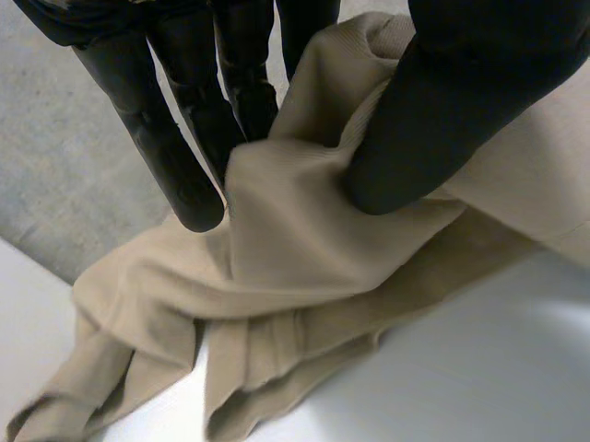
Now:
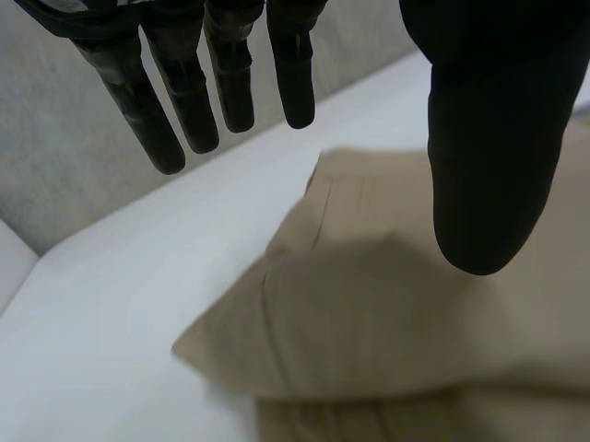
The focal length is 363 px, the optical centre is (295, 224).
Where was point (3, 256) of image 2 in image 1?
[63, 313]
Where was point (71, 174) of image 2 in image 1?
[114, 207]
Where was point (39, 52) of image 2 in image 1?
[52, 77]
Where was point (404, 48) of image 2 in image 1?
out of view
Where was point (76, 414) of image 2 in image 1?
out of view
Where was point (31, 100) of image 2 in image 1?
[56, 134]
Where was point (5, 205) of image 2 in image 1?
[55, 258]
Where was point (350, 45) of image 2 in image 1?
out of view
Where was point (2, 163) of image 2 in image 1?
[41, 212]
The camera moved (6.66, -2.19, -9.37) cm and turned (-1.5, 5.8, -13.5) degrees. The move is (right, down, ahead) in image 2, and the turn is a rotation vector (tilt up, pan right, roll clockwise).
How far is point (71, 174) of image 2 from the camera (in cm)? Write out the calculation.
Match in image 1: (114, 207)
Lens distortion: small
Without the rotation = (114, 207) rotated by (1.5, -5.8, 13.5) degrees = (76, 147)
Disparity in y = 147 - 174 = -27 px
Pixels from centre = 147 - 224 = -77 px
Depth = (focal length × move down - pixels from centre × move ahead) / disparity = (363 × (-2.19) - (-77) × (-9.37)) / (-27) = (-794.97 - 721.49) / (-27) = -1516.46 / (-27) = 56.2 cm
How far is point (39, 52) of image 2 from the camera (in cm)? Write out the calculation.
Match in image 1: (52, 77)
Lens distortion: small
Without the rotation = (52, 77) rotated by (1.5, -5.8, 13.5) degrees = (39, -7)
Disparity in y = -7 - 52 = -59 px
Pixels from centre = -7 - 224 = -231 px
Depth = (focal length × move down - pixels from centre × move ahead) / disparity = (363 × (-2.19) - (-231) × (-9.37)) / (-59) = (-794.97 - 2164.47) / (-59) = -2959.44 / (-59) = 50.2 cm
